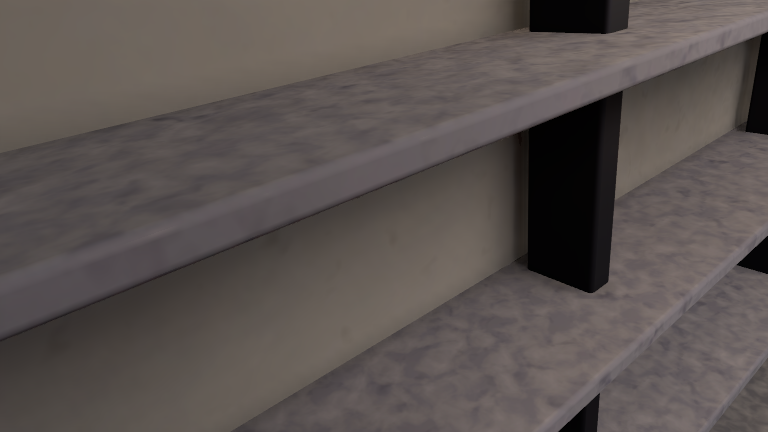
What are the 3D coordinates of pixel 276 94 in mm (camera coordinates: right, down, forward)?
(-140, -158, 740)

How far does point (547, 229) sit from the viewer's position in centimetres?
116.6

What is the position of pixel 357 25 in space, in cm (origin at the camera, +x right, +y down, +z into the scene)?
(-3.9, -28.4, 84.8)

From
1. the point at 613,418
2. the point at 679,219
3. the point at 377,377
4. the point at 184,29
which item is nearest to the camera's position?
the point at 184,29

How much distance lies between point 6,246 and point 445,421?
0.667 m

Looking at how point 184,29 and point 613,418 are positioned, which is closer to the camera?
point 184,29

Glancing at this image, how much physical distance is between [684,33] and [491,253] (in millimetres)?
553

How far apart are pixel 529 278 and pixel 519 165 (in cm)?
24.1

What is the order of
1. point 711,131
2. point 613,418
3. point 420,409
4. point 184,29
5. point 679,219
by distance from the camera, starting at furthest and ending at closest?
point 711,131
point 613,418
point 679,219
point 420,409
point 184,29

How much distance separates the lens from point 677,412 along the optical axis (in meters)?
1.485

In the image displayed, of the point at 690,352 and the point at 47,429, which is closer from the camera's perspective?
the point at 47,429

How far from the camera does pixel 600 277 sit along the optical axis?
1141mm

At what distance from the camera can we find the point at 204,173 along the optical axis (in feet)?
1.540

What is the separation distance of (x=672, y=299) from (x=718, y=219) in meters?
0.405

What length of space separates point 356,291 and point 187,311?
30.1 centimetres

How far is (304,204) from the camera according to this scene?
45.1cm

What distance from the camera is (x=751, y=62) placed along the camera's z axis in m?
1.915

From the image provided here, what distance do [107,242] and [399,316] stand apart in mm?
764

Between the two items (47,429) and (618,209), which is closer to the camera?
(47,429)

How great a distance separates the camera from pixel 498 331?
3.460ft

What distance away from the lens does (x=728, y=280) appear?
2.011 meters

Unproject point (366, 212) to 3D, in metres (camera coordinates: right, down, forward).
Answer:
(-0.029, -0.006, 0.956)

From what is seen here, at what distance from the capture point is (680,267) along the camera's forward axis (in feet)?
3.917
